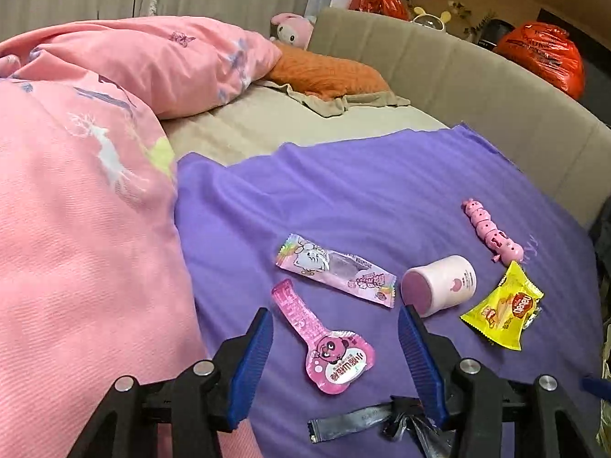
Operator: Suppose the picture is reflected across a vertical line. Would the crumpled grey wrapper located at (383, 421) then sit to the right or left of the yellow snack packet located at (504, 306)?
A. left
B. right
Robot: B.
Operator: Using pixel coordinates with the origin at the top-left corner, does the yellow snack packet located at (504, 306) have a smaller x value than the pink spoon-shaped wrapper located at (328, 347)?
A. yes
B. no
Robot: B.
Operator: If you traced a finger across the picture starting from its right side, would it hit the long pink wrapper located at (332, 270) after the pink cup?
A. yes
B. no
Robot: A.
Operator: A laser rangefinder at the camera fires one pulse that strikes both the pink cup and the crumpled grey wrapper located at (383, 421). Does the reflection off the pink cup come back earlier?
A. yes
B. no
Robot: B.
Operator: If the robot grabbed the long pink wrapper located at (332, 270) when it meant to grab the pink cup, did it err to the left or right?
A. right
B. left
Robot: B.
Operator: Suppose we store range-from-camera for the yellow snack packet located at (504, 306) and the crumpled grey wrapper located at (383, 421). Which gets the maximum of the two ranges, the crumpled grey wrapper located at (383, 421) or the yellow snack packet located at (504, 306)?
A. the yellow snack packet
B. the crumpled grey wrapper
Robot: A.
